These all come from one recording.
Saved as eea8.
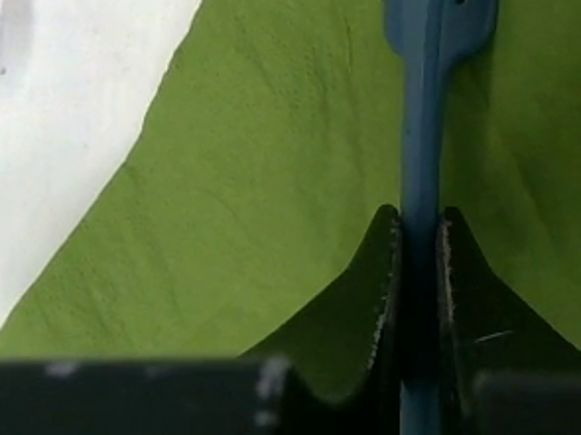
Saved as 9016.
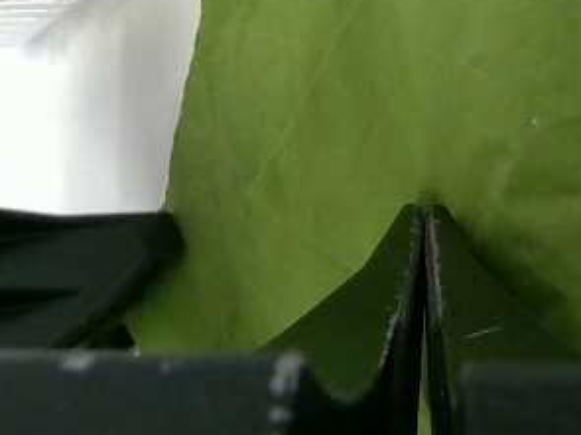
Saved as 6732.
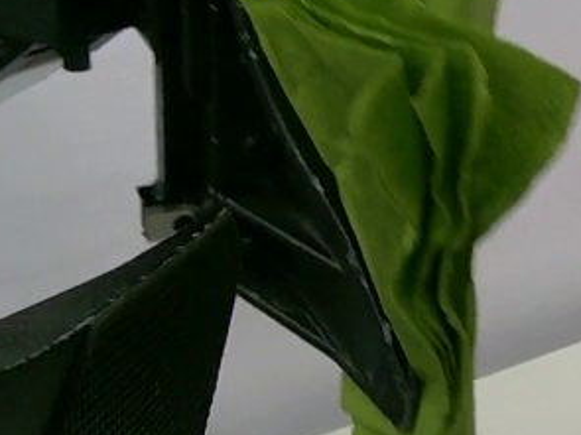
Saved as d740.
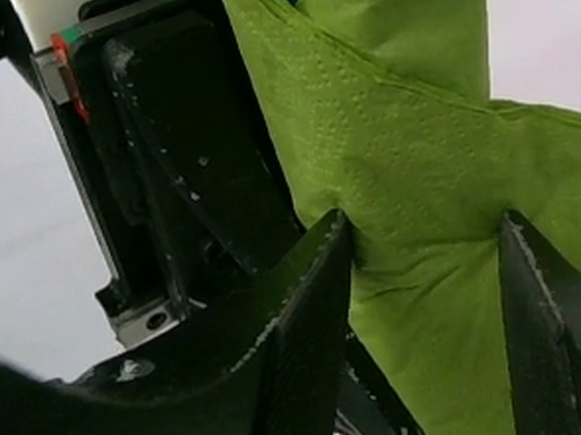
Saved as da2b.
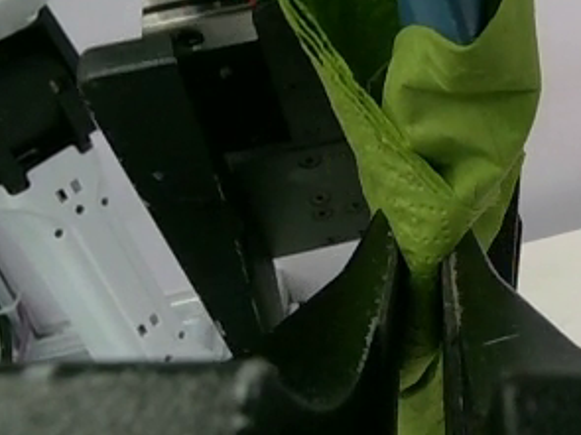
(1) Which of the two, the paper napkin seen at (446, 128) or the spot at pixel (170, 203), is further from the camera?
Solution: the spot at pixel (170, 203)
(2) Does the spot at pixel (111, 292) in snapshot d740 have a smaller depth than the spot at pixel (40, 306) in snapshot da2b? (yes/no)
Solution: yes
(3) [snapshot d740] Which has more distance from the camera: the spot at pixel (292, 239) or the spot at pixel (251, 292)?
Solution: the spot at pixel (292, 239)
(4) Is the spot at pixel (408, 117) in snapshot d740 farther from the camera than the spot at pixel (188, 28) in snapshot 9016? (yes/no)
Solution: no
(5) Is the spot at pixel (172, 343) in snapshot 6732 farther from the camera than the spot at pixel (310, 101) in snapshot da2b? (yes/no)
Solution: no
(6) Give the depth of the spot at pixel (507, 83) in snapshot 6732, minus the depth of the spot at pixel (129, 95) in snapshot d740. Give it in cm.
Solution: -4.9cm
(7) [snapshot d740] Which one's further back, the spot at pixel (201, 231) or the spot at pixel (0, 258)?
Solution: the spot at pixel (0, 258)
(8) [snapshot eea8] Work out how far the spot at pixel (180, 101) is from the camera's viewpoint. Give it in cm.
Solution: about 18.3cm
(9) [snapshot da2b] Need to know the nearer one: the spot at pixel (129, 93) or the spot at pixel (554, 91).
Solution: the spot at pixel (129, 93)
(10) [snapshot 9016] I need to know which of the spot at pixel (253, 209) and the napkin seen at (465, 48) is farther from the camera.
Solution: the spot at pixel (253, 209)
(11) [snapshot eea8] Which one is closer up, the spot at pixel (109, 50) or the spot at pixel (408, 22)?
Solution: the spot at pixel (408, 22)
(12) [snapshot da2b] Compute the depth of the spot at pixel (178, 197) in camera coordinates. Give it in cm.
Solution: about 19.3cm
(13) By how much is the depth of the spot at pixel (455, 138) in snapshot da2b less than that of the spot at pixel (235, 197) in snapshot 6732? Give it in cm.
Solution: 10.7cm
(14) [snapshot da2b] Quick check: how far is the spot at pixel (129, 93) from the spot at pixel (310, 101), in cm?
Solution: about 4.3cm
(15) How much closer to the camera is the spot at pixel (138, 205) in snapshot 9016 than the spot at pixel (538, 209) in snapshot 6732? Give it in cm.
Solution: 65.0cm
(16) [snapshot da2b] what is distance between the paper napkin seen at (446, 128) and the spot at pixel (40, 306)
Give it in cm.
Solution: about 89.2cm
